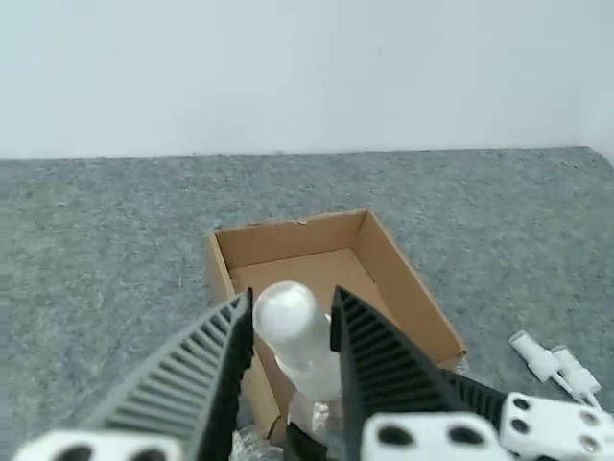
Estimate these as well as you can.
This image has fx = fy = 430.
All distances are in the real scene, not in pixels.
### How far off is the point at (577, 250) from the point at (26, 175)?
26.3 in

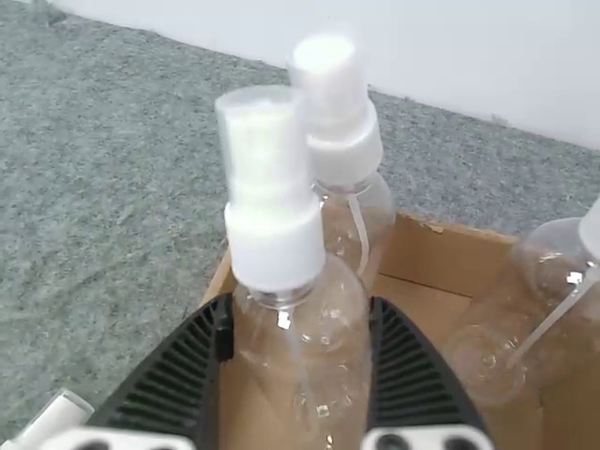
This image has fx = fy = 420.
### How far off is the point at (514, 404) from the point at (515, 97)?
8.1 in

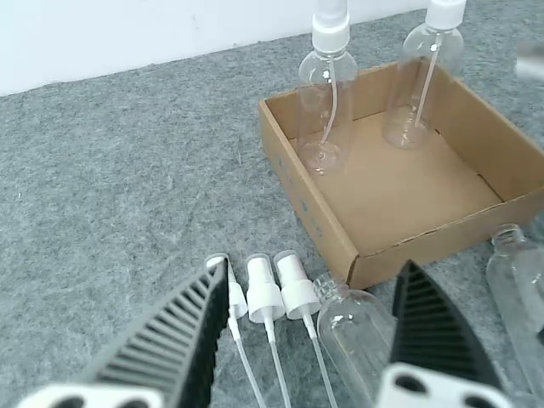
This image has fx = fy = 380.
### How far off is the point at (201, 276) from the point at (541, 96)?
17.9 in

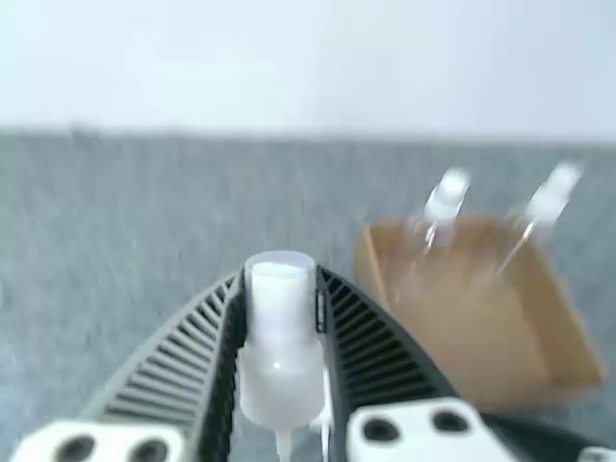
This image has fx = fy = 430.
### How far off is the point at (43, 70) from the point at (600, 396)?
26.8 in

